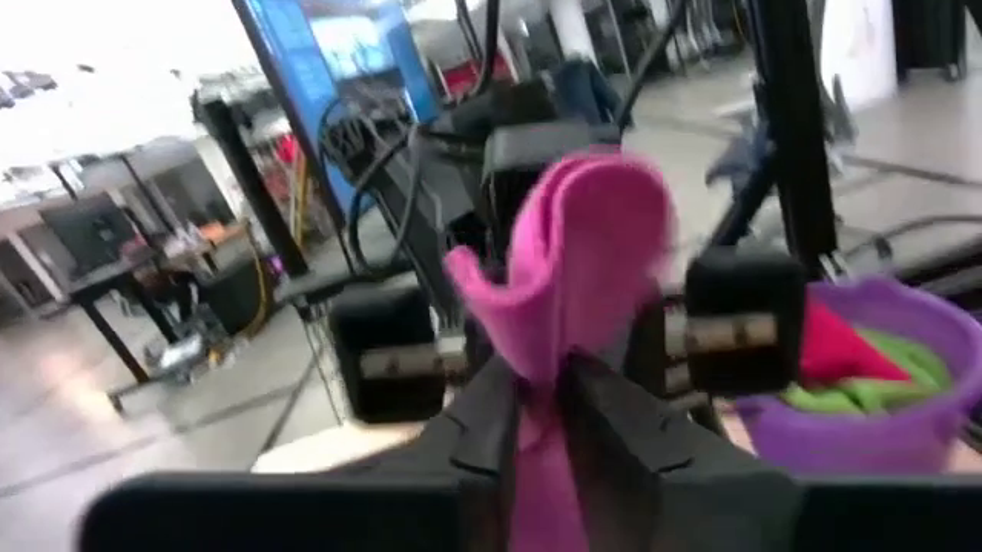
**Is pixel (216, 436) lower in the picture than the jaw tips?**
Yes.

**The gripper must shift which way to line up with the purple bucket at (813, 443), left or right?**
Right.

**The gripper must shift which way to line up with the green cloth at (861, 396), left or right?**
Right.

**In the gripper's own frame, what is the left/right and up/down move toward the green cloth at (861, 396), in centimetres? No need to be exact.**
21 cm to the right, 11 cm down.

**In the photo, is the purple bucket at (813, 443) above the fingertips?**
No.

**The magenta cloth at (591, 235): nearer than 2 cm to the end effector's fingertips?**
No.

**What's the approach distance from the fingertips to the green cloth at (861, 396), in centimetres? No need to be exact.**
16 cm.

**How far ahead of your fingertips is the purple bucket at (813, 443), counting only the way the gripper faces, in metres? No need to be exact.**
0.14 m.

